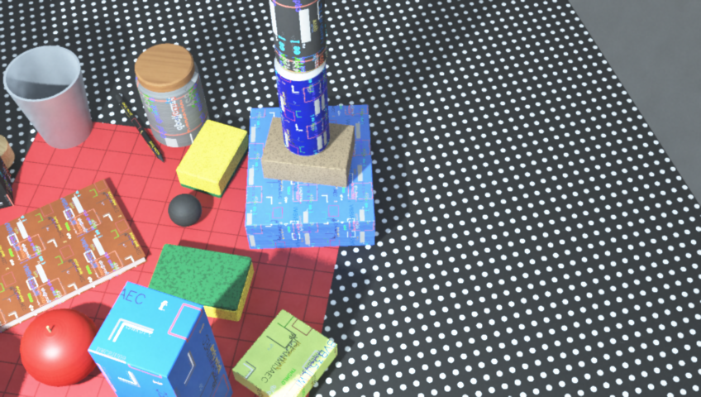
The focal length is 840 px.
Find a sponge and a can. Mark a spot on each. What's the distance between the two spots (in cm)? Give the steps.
Sponge: at (204, 279), depth ≈ 92.9 cm
Can: at (303, 109), depth ≈ 88.4 cm
Offset in the image plane ≈ 21.5 cm
Depth offset = 92.9 − 88.4 = 4.5 cm
Total distance = √(offset in the image plane² + depth offset²) = √(21.5² + 4.5²) = 22.0 cm
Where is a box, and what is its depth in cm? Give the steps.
Position in the image: (159, 347)
Edge pixels: (94, 339), (214, 339)
Span in pixels = 214 − 94 = 120 px
Physical span ≈ 11.0 cm
Depth = focal length × physical span / span in pixels = 840 × 11.0 / 120 = 77.0 cm
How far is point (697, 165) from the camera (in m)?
2.067
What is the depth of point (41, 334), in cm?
84.6
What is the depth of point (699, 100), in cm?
218.8
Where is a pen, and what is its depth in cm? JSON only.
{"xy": [140, 127], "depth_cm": 108.6}
